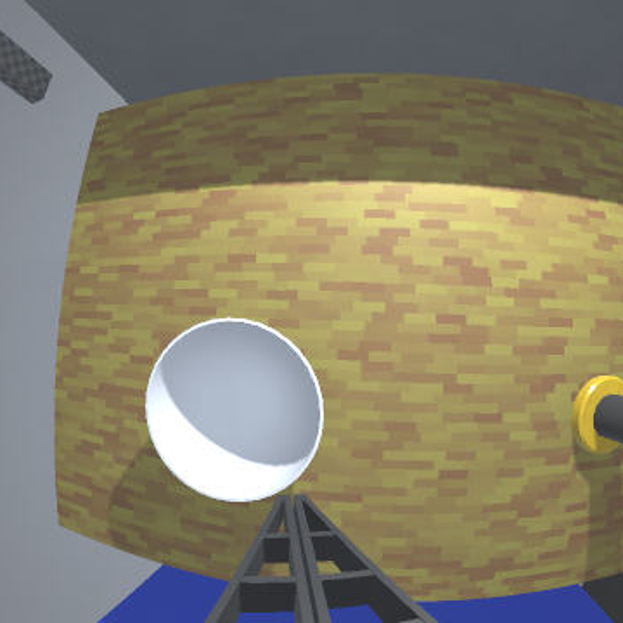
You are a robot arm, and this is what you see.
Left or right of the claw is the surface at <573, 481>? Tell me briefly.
It's right for the surface at <573, 481>.
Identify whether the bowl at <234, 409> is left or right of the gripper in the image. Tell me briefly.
Left for the bowl.
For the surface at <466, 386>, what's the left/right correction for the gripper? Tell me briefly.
Probably 0.21m right.
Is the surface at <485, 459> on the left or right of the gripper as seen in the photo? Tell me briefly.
From what I can see, right.
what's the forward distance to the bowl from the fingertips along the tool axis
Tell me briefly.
The bowl: 0.31m.
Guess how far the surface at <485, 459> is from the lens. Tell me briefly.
Close to 0.33m.
